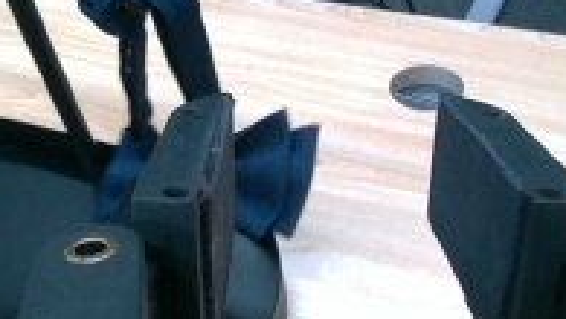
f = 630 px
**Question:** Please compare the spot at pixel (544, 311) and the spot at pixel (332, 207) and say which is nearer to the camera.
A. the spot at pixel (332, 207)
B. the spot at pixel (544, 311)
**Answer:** B

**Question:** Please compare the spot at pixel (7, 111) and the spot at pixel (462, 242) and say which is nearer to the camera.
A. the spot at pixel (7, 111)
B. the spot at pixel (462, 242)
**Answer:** B

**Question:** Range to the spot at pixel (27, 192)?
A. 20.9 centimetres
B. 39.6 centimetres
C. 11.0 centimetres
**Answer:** B

